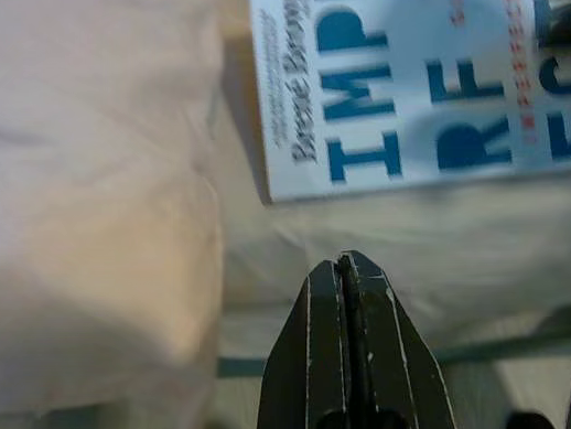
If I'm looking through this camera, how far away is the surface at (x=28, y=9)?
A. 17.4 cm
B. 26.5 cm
A
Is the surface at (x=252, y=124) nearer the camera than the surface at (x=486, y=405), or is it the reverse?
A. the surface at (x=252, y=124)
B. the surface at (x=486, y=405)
A
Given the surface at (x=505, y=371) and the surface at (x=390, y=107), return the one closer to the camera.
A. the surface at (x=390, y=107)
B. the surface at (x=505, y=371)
A
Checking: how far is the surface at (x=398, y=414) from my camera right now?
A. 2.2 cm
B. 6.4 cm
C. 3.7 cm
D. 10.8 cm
B
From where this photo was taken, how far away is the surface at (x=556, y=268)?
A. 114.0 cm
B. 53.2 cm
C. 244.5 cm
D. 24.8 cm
D
